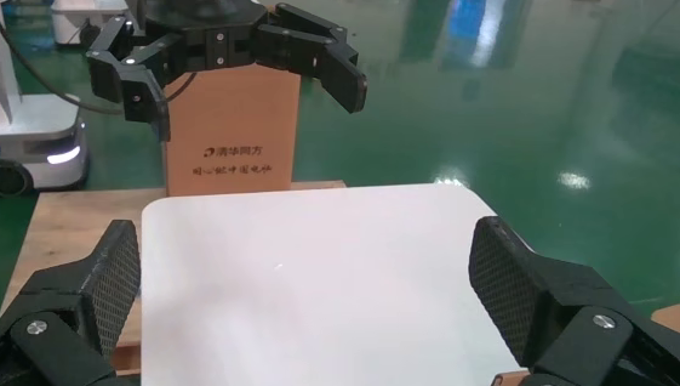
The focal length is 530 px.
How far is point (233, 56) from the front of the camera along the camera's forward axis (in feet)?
1.121

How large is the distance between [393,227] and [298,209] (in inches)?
5.99

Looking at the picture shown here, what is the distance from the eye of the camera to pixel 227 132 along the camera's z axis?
66.23 inches

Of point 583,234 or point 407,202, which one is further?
point 583,234

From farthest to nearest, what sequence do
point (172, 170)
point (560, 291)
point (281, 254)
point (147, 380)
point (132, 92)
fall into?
point (172, 170) > point (281, 254) > point (147, 380) > point (132, 92) > point (560, 291)

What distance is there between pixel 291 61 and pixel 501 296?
9.48 inches

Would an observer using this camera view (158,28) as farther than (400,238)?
No

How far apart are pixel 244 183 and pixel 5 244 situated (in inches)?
39.06

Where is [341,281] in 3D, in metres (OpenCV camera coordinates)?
(-0.001, 0.119, 0.717)

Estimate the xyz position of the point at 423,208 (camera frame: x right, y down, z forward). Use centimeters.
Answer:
(13.2, 2.5, 88.4)

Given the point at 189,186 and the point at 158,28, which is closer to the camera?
the point at 158,28

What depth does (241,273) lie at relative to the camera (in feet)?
2.333

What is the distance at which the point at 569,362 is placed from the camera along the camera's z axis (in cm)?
9.2

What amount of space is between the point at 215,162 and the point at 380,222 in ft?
3.360

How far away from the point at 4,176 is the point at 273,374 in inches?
87.10

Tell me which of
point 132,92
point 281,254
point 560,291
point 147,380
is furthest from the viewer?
point 281,254

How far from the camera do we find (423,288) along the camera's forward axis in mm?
721

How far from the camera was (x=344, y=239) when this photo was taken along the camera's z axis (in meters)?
0.795

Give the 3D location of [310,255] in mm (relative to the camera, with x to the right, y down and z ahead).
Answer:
(-44, 89, 755)

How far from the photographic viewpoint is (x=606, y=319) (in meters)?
0.105

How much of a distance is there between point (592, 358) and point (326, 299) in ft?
1.979

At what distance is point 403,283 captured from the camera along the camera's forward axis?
723 mm

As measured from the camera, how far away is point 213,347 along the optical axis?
59.4 centimetres
